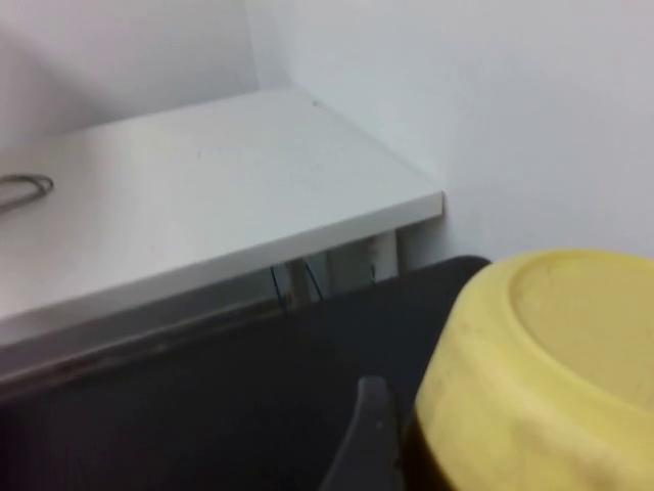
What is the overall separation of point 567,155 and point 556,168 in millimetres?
22

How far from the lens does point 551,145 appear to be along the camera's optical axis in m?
0.54

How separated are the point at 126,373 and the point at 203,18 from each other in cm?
82.4

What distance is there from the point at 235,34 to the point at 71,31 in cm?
31.0

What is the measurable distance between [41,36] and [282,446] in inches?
36.80

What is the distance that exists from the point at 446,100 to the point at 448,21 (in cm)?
8.7

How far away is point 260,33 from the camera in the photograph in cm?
118.3

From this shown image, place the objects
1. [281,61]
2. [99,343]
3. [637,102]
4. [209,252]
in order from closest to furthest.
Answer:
[637,102] < [209,252] < [281,61] < [99,343]

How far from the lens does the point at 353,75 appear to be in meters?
0.88

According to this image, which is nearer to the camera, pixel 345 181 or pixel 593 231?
pixel 593 231

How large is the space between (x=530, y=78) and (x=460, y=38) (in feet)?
0.35

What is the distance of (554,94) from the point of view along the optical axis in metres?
0.52

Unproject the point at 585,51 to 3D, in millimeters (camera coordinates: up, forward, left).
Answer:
(152, 469, -200)

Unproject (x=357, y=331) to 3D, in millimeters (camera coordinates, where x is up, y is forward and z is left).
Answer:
(-83, 651, -40)

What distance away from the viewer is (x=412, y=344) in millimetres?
625

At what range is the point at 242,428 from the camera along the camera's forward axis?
0.56 meters

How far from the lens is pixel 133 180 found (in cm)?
90.4

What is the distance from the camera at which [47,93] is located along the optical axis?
116.9 cm

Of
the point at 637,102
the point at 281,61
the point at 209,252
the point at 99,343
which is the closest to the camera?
the point at 637,102

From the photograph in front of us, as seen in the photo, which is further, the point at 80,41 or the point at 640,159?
the point at 80,41

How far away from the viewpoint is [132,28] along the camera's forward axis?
1.18 metres

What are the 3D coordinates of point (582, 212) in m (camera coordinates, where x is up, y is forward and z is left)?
(0.035, 0.533, -0.226)
